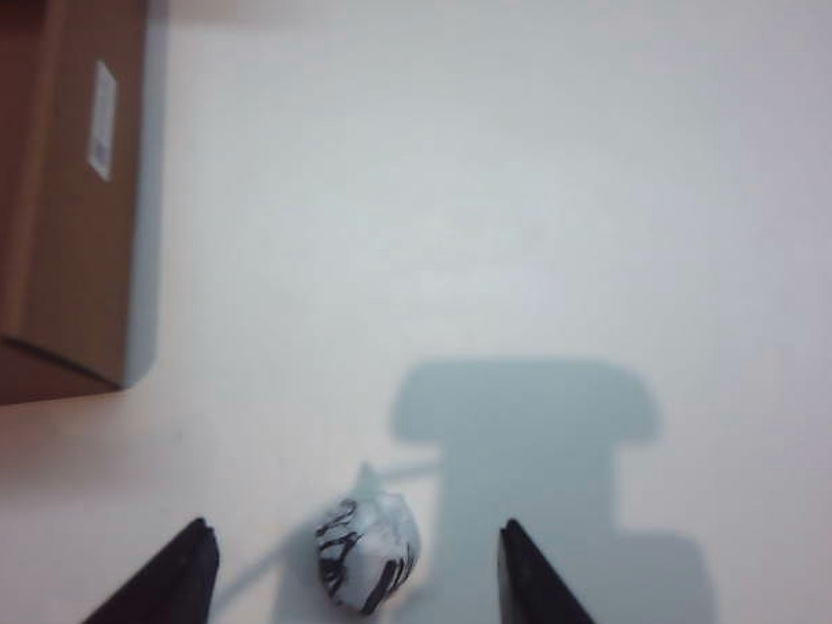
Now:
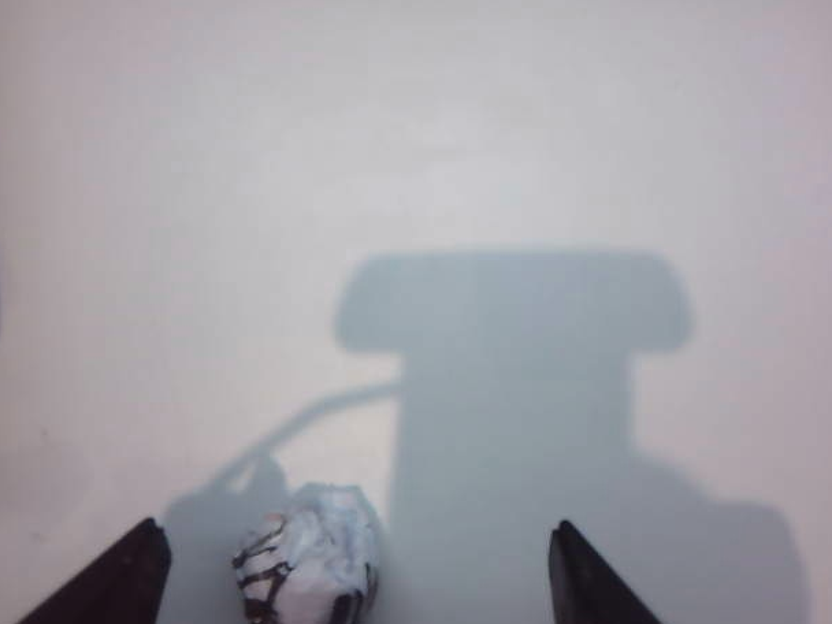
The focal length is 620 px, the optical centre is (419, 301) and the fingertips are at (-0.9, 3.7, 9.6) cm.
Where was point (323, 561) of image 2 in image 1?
[380, 534]
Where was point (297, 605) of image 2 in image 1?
[360, 563]
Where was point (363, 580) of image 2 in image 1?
[405, 553]
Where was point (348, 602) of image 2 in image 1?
[393, 568]
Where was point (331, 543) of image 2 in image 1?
[385, 524]
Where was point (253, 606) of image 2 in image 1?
[328, 564]
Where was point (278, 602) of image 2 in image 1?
[347, 561]
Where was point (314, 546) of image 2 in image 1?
[374, 525]
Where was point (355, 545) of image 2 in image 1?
[400, 530]
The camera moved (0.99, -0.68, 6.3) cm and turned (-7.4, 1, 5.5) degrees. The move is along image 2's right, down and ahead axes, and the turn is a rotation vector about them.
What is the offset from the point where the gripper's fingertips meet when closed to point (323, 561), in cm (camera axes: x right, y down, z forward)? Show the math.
Match in image 1: (380, 534)
Lens distortion: small
Corrected for the turn = (380, 534) rotated by (7.4, -1, -5.5) degrees = (389, 450)
Shift in y = 450 - 561 = -111 px
Pixels from centre = 450 - 301 = 149 px
Depth = (focal length * move down - pixels from centre * move ahead) / shift = (620 * (-0.68) - 149 * 6.3) / (-111) = (-421.6 - 938.7) / (-111) = -1360.3 / (-111) = 12.3 cm
Right of the camera = (x - centre x) * depth / focal length = (323 - 419) * 12.3 / 620 = -1.9 cm
Down from the camera = (y - centre y) * depth / focal length = (561 - 301) * 12.3 / 620 = 5.2 cm
Offset = (right, down, depth) - fingertips = (-1.9, 5.2, 12.3) - (-0.9, 3.7, 9.6) = (-1.0, 1.5, 2.7) cm
If I closed now, would that point be between the fingertips? no
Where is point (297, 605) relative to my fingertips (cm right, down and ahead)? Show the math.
Match in image 1: (360, 563)
Lens distortion: small
Corrected for the turn = (360, 563) rotated by (7.4, -1, -5.5) degrees = (373, 478)
Shift in y = 478 - 605 = -127 px
Pixels from centre = 478 - 301 = 177 px
Depth = (focal length * move down - pixels from centre * move ahead) / shift = (620 * (-0.68) - 177 * 6.3) / (-127) = (-421.6 - 1115.1) / (-127) = -1536.7 / (-127) = 12.1 cm
Right of the camera = (x - centre x) * depth / focal length = (297 - 419) * 12.1 / 620 = -2.4 cm
Down from the camera = (y - centre y) * depth / focal length = (605 - 301) * 12.1 / 620 = 5.9 cm
Offset = (right, down, depth) - fingertips = (-2.4, 5.9, 12.1) - (-0.9, 3.7, 9.6) = (-1.5, 2.2, 2.5) cm
If I closed now, would that point be between the fingertips? no
